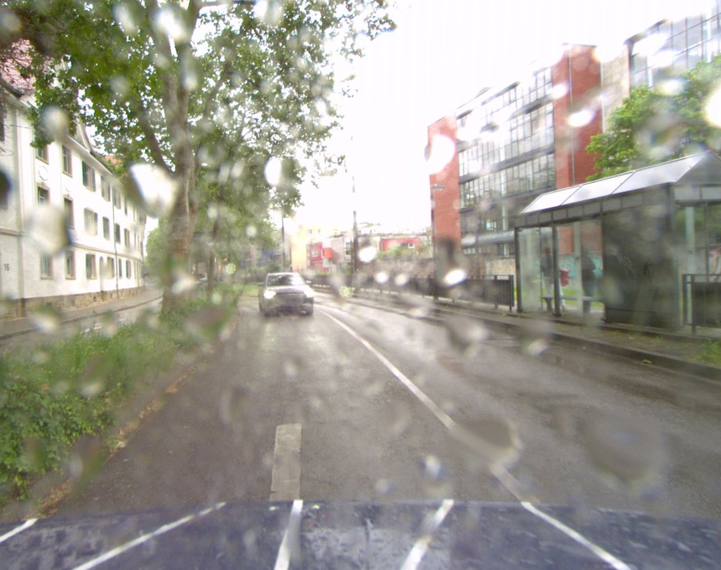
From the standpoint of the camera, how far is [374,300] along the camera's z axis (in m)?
23.7

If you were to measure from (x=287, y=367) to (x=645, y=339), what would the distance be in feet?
21.2

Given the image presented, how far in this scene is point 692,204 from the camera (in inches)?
335

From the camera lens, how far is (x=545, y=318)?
39.2 ft

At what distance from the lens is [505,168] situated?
41335 millimetres

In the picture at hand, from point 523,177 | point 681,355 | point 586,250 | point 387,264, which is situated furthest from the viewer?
point 387,264

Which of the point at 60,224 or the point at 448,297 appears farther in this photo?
the point at 60,224

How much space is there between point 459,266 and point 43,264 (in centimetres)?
2752

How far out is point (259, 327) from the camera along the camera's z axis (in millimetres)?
13153

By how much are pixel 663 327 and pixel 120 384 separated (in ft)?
29.5

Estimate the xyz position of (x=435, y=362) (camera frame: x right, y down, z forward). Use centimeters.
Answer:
(124, 137, 826)

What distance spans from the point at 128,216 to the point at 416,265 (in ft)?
90.0

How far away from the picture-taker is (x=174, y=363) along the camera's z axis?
690 centimetres

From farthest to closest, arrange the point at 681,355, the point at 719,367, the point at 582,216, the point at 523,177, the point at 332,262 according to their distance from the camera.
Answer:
the point at 332,262 → the point at 523,177 → the point at 582,216 → the point at 681,355 → the point at 719,367

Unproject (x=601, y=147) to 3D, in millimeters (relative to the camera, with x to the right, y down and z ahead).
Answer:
(14337, -8424, 29591)

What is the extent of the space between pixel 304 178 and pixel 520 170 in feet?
87.9

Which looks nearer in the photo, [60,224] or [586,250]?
[586,250]

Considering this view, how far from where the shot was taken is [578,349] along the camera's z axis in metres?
9.00

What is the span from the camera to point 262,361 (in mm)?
8341

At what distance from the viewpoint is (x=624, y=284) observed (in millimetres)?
9397

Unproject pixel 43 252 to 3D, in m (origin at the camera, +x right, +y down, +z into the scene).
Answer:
(-16.00, -1.60, 20.17)

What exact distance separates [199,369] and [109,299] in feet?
90.4
